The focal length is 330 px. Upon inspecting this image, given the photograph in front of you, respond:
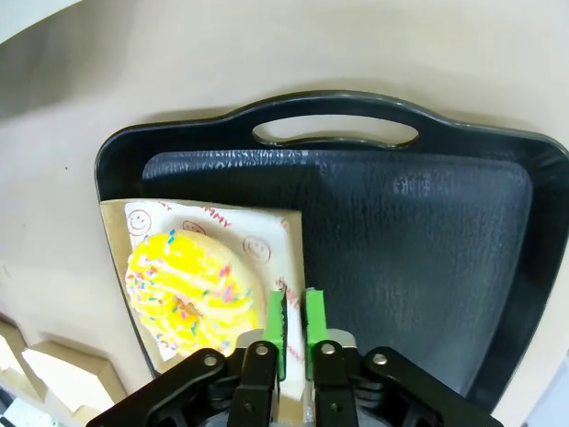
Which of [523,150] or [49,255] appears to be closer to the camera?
[523,150]

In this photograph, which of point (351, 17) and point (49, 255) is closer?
point (351, 17)

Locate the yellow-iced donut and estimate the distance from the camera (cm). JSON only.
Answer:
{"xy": [191, 301], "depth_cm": 16.7}

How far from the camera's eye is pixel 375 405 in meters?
0.09

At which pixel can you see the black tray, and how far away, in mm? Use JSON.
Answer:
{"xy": [407, 223], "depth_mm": 186}

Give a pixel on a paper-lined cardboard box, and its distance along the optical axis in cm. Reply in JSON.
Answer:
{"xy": [223, 227], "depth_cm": 16.1}

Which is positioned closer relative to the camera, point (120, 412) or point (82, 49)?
point (120, 412)

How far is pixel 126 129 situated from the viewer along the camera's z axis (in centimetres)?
17.0

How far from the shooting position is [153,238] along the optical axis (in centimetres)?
16.7

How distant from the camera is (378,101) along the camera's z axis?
0.14 meters

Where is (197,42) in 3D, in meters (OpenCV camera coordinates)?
(-0.051, -0.100, 0.173)

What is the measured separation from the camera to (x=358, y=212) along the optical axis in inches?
7.43

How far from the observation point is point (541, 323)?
196 millimetres

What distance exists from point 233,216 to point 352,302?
4.12 inches

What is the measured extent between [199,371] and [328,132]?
0.434 feet

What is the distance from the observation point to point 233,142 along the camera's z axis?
0.18m

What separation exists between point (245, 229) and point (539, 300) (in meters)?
0.19

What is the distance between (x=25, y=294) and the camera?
294mm

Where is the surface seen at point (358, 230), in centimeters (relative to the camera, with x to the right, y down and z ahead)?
(4.4, 1.0, 19.3)

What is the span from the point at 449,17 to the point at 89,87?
231 mm
